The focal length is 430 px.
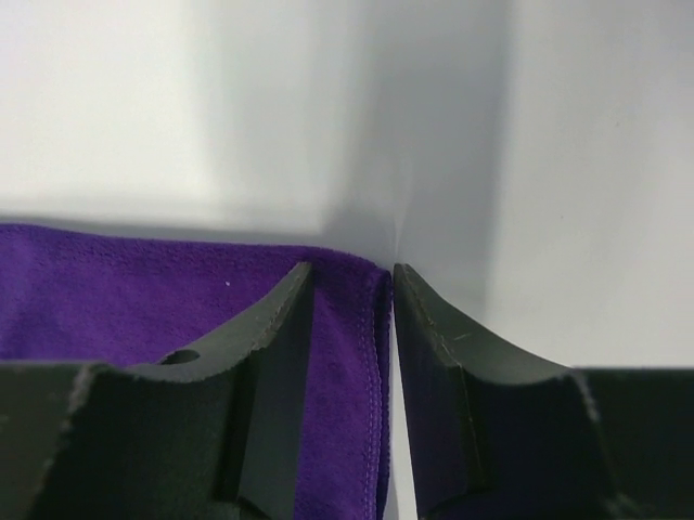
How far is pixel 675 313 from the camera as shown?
0.126 metres

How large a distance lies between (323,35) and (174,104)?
0.208ft

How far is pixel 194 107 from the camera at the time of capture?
0.511ft

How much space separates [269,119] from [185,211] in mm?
52

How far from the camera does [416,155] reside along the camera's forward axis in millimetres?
137

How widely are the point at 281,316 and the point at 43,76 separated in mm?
161

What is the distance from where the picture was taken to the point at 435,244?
0.142 m

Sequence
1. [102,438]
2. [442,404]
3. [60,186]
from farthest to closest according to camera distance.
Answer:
[60,186] > [442,404] > [102,438]

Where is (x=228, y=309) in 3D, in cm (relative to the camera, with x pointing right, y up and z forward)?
(-4.7, -1.8, 16.1)

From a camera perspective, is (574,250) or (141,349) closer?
(574,250)

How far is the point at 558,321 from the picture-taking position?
136mm

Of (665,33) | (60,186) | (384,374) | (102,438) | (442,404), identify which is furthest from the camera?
(60,186)

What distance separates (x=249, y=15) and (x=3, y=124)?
0.129 meters

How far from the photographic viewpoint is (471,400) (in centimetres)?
5.8

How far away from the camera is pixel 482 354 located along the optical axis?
7.3 cm

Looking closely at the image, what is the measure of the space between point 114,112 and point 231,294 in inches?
3.44

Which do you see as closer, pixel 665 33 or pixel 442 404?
pixel 442 404

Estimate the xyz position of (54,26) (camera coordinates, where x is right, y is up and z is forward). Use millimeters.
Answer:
(-117, 93, 165)

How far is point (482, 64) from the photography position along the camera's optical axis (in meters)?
0.125

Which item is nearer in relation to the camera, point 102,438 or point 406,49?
point 102,438

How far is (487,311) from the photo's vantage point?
0.142 meters

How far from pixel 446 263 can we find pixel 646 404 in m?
0.112

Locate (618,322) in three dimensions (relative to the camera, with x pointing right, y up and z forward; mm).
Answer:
(83, -18, 131)
